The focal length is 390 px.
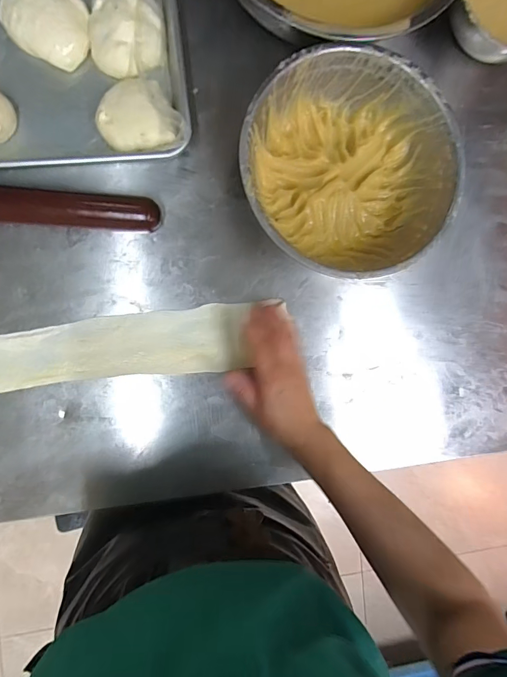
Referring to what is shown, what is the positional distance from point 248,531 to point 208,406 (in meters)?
0.15

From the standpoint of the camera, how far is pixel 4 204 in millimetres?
435

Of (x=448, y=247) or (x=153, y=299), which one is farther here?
(x=448, y=247)

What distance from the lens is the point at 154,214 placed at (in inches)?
17.42

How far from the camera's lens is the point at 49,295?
44.8cm

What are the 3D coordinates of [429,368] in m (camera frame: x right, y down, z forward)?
(0.233, 0.040, 0.514)

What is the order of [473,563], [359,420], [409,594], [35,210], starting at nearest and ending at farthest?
[409,594], [35,210], [359,420], [473,563]

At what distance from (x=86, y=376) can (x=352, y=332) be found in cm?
33.1

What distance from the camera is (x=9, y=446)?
443 mm

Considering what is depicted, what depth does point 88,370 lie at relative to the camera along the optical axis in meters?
0.45

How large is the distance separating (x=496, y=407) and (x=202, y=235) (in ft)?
1.50

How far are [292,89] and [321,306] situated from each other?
0.823ft

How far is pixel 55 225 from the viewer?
1.464ft

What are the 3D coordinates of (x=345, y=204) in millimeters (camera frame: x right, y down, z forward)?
(113, -164, 477)

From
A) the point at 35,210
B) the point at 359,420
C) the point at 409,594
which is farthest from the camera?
the point at 359,420

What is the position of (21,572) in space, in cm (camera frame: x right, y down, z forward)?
(-73.9, 74.7, 123.7)

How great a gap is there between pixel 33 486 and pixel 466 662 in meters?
0.44

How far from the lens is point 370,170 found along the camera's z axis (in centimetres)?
49.0

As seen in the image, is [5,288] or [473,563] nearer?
[5,288]

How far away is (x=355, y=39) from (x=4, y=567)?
5.274 feet

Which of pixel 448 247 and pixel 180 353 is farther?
pixel 448 247

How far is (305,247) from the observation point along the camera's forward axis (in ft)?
1.55

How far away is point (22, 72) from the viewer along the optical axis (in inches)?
17.52
